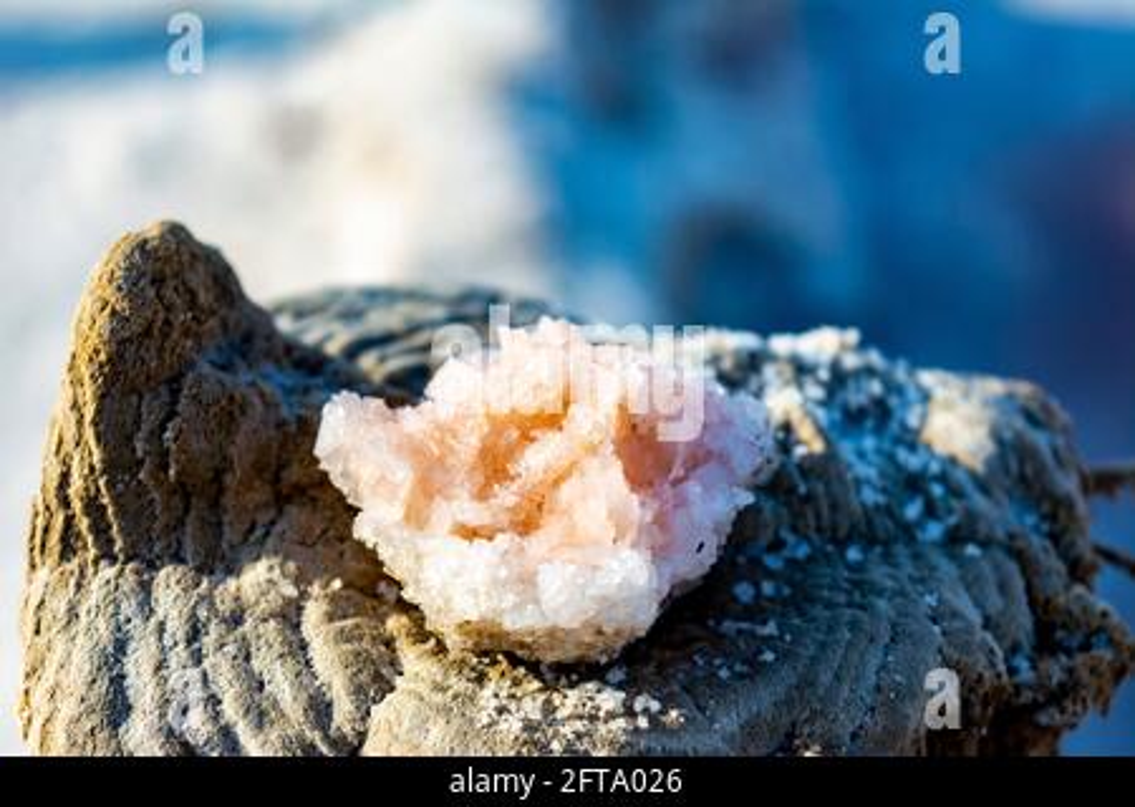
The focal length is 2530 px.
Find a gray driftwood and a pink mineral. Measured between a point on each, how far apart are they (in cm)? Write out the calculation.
Gray driftwood: pixel (346, 664), depth ≈ 29.8 cm
Pink mineral: pixel (548, 490), depth ≈ 30.0 cm
Difference across the image ≈ 3.1 cm
Depth difference = 30.0 - 29.8 = 0.2 cm
Total distance = √(difference across the image² + depth difference²) = √(3.1² + 0.2²) = 3.1 cm
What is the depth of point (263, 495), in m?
0.317
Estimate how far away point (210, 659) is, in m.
0.298
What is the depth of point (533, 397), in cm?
30.6
